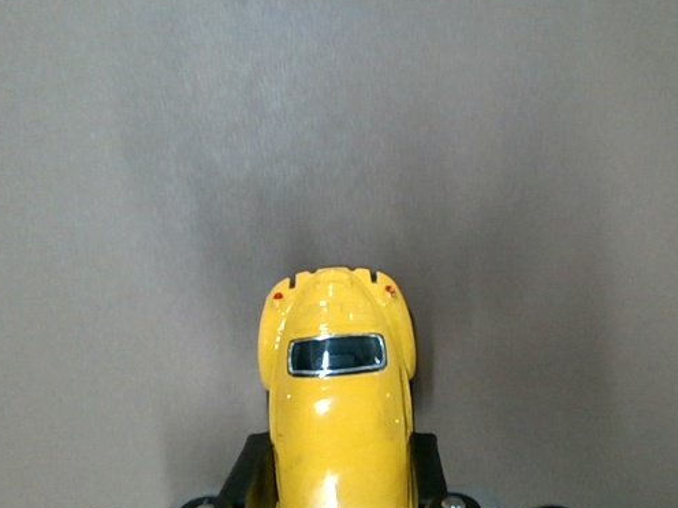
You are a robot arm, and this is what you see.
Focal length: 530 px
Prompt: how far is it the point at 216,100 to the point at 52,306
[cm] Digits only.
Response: 8

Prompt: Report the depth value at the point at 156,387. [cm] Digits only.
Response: 18

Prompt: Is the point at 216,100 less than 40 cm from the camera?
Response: yes

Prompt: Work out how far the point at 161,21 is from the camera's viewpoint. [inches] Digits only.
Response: 7

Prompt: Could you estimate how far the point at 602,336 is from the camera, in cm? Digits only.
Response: 17

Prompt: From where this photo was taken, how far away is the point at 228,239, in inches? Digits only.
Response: 7

